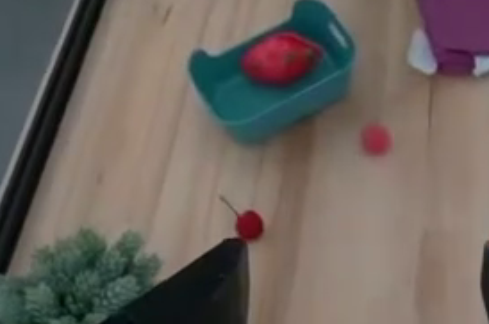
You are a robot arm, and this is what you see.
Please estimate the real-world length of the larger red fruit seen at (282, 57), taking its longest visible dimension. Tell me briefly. Roughly 7.6 centimetres at its longest.
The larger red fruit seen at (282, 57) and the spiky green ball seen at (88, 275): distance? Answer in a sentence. It comes to 28.7 centimetres.
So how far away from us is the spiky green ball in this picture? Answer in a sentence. The camera is 39.6 centimetres from the spiky green ball.
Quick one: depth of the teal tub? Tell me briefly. Around 53.3 centimetres.
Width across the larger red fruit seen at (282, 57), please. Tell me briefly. Close to 5.4 centimetres.
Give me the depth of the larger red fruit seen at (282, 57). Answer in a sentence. I'd say 57.7 centimetres.
